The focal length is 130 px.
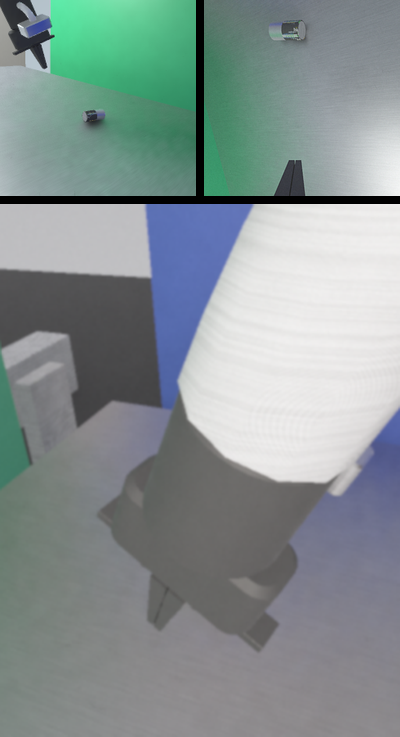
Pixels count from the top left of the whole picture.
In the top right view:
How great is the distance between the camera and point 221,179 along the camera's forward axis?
1.924 ft

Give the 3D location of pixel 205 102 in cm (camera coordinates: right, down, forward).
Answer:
(-25.4, 1.2, 36.0)

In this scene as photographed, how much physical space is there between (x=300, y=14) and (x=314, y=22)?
27mm

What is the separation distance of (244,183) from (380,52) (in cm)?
41.2

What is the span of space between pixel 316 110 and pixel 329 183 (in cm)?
13.3

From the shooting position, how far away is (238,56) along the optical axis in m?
0.28

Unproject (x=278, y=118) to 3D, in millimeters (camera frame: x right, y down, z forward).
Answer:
(-44, 40, 258)

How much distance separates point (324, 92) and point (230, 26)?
230mm

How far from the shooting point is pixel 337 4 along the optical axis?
0.18 meters

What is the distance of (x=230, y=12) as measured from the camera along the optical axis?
0.864 feet

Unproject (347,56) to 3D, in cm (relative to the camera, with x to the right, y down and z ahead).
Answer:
(6.2, -5.8, 18.4)

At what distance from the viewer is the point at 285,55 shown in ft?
0.74

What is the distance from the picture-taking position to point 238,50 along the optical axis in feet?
0.90

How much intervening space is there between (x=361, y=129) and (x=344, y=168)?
2.92 inches

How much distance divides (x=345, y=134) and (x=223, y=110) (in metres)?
0.29

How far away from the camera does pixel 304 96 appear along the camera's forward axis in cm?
22.5

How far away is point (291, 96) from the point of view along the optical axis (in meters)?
0.24

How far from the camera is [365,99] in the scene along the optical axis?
0.18 m
